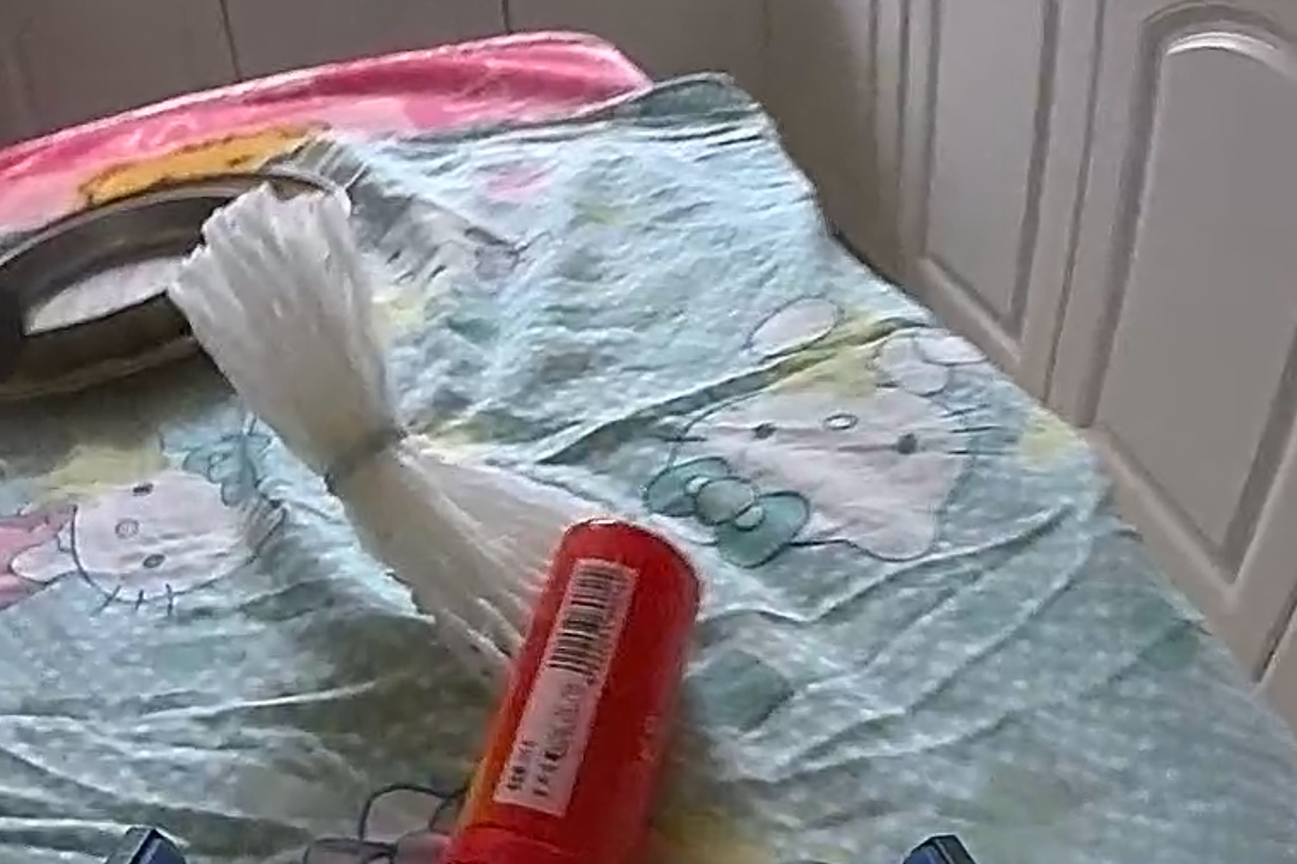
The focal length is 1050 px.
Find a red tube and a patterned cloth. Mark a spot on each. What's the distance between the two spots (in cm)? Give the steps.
Red tube: at (565, 743), depth ≈ 18.7 cm
Patterned cloth: at (895, 515), depth ≈ 26.9 cm
Difference across the image ≈ 10.1 cm
Depth difference = 26.9 - 18.7 = 8.2 cm
Straight-line distance = √(difference across the image² + depth difference²) = √(10.1² + 8.2²) = 13.0 cm
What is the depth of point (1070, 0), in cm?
78.2
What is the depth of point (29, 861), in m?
0.21
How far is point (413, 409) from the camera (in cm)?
32.5
